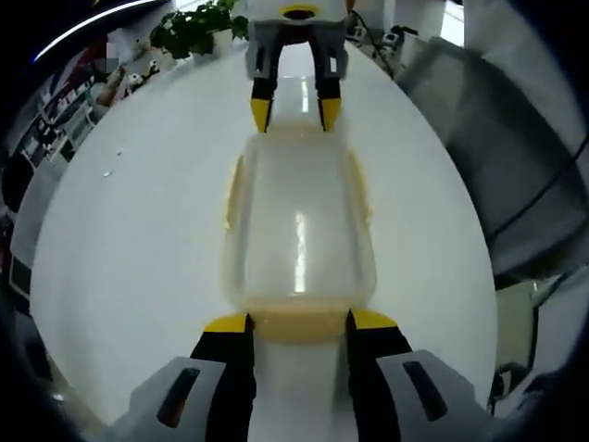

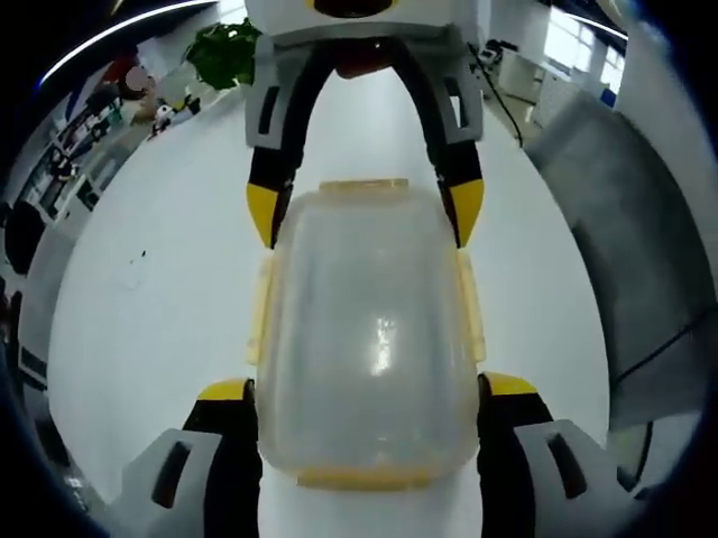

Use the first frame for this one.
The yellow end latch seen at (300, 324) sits 115 mm from the camera.
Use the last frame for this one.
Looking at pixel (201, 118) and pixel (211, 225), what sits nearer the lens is pixel (211, 225).
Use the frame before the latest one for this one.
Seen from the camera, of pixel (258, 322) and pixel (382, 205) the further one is pixel (382, 205).
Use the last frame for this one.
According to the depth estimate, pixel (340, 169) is 274 mm from the camera.
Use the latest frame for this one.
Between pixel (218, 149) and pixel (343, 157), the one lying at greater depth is pixel (218, 149).
